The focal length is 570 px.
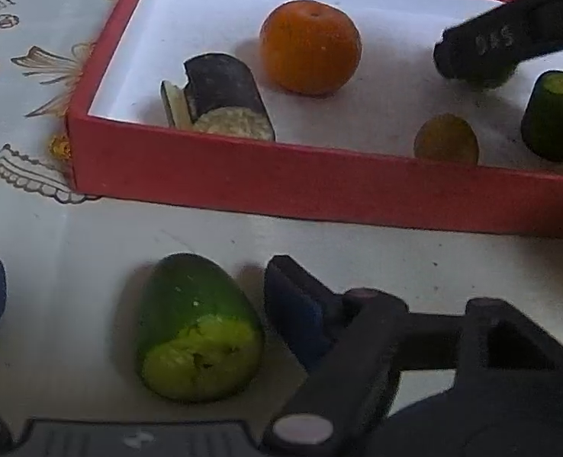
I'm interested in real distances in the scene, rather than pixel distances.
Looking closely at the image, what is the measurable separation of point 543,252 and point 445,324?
4.56 inches

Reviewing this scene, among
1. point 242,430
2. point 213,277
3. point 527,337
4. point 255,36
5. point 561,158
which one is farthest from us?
point 255,36

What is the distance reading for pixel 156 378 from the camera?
128mm

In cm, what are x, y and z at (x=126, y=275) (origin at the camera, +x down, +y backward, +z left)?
(1.5, -16.6, 4.6)

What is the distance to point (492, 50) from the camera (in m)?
0.18

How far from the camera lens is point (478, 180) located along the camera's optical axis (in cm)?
17.6

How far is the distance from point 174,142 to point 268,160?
0.094 feet

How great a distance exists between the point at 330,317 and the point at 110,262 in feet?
0.27

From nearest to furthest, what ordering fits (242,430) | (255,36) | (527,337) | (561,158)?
(242,430) < (527,337) < (561,158) < (255,36)

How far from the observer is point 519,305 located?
0.18 m

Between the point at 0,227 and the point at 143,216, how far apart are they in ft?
0.16

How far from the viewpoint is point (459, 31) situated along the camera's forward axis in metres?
0.19

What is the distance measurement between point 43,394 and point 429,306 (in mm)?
115

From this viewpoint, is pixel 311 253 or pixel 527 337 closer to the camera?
pixel 527 337

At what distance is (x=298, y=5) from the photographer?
230 mm

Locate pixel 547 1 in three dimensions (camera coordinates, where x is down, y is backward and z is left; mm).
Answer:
(-66, -158, -89)

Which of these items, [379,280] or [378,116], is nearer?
[379,280]

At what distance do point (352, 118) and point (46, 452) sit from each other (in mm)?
199

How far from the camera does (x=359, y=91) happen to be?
25.1cm

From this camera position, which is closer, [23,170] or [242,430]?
[242,430]

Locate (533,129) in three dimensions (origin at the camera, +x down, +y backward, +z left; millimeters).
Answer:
(-38, -235, -115)

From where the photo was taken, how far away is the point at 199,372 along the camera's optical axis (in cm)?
12.6

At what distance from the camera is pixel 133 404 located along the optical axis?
0.14 metres
